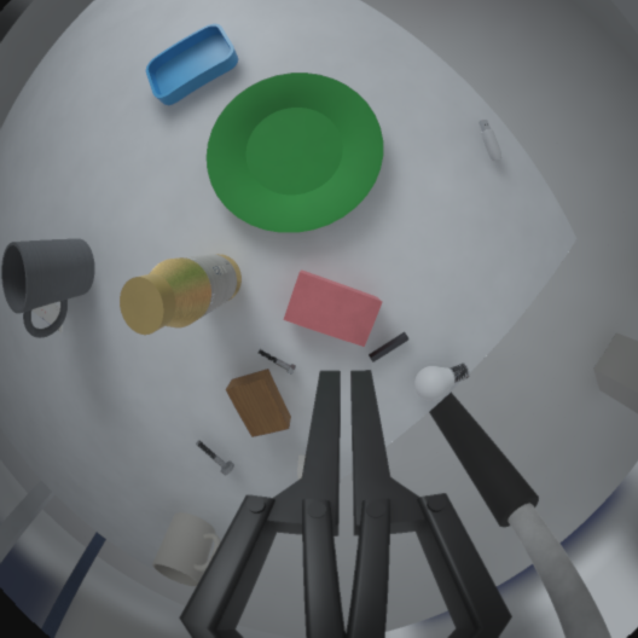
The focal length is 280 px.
Give the vertical distance between the gripper's pointing direction and the plate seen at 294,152 in the hand-mounted camera view.

Up: 9.5 cm

To center the gripper's aim on the block seen at 259,402, which vertical direction in the camera picture?

Down

how much to nudge the hand left or right for the bolt seen at 216,458

Left: 14.1 cm

Looking down from my wrist, is the bulb off to my left? (Y/N)

N

Give the along-axis distance from the fingertip plane to the driver bit.

11.9 cm

Right or left: which way to slide the gripper toward the driver bit?

Right

Which is closer, the bolt seen at 278,361 or the block seen at 332,308, to the gripper fingertips?

The block

